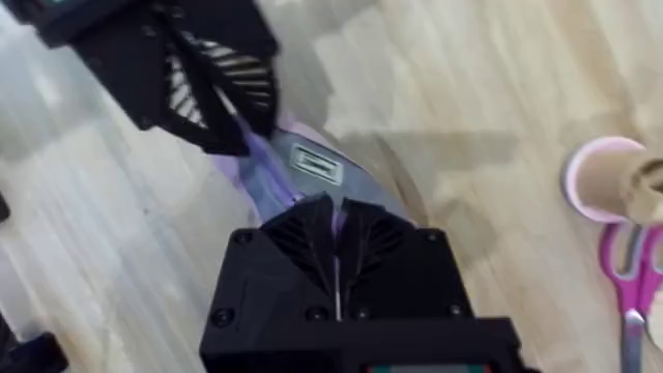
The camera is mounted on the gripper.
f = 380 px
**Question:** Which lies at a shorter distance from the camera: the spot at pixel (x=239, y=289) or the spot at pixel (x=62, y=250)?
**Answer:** The spot at pixel (x=239, y=289)

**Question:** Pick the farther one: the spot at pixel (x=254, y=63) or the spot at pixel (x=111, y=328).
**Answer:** The spot at pixel (x=111, y=328)

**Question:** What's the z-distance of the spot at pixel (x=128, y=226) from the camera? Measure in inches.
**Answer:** 15.6 in

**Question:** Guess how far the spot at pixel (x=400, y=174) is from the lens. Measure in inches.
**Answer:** 14.7 in

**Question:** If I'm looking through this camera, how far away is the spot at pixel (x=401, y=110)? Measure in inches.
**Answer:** 14.4 in

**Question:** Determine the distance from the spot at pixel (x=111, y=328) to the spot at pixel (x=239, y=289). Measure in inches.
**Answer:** 14.1 in

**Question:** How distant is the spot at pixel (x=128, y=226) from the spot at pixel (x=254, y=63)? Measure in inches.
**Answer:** 11.0 in

